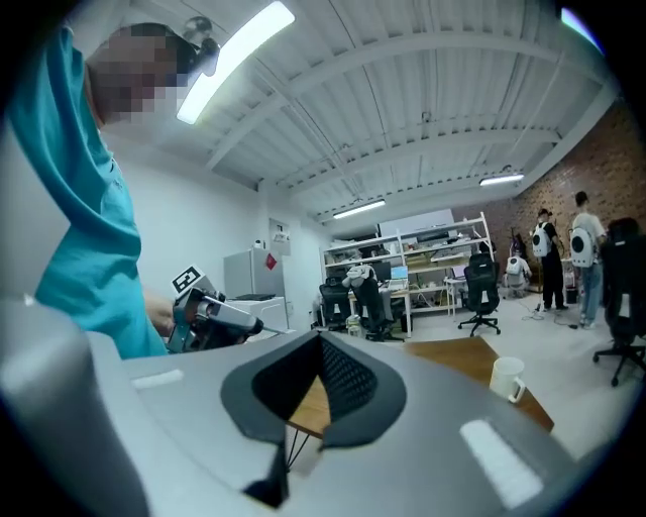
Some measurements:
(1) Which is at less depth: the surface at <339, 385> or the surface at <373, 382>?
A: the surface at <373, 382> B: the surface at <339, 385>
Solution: A: the surface at <373, 382>
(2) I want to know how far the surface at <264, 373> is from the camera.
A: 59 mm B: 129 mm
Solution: A: 59 mm
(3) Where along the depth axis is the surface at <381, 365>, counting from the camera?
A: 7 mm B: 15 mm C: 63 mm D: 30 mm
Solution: C: 63 mm
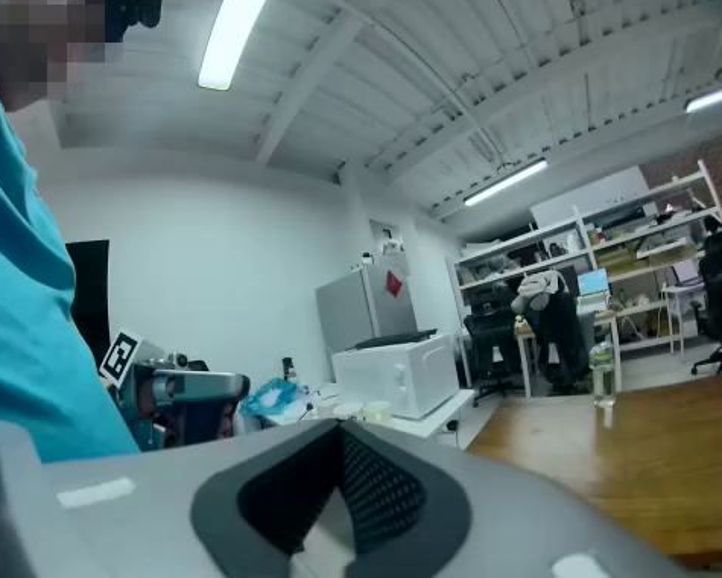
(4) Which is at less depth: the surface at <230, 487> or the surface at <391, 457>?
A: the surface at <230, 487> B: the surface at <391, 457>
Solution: A: the surface at <230, 487>
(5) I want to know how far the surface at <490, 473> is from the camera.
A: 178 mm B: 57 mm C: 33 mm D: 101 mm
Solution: B: 57 mm
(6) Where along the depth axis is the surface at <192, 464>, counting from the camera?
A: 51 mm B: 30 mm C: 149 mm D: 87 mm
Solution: A: 51 mm
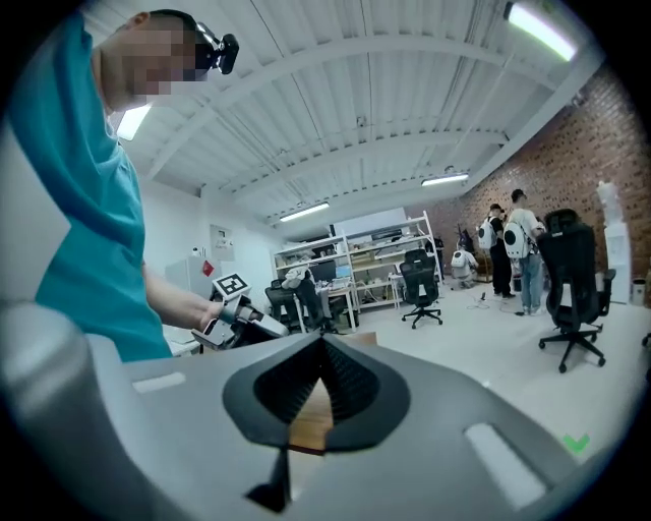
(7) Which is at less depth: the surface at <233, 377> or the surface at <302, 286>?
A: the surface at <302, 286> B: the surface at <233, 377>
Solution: B: the surface at <233, 377>
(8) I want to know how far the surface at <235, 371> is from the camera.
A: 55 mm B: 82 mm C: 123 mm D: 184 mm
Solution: A: 55 mm
